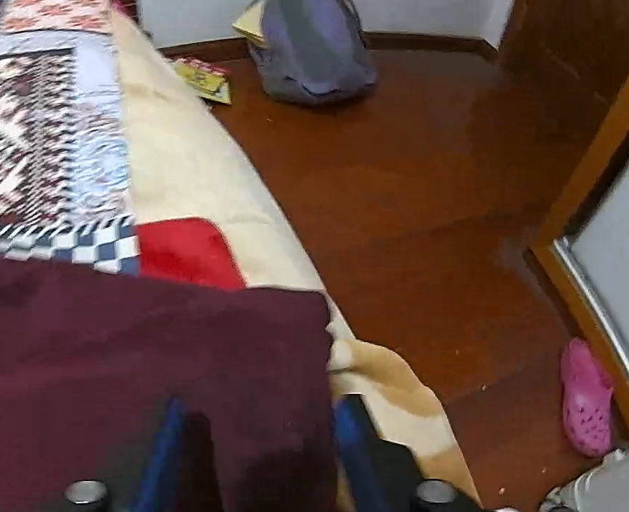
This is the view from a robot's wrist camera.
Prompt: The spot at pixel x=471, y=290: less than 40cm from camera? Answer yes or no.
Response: No

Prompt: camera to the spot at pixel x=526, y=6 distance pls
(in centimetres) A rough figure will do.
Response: 140cm

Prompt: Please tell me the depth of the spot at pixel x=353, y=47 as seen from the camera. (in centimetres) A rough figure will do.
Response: 120cm

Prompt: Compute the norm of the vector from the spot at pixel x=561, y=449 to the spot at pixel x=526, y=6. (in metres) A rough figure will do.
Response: 1.55m

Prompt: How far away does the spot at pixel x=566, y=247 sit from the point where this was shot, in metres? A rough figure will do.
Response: 0.92m

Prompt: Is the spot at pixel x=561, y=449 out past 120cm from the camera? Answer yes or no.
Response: No

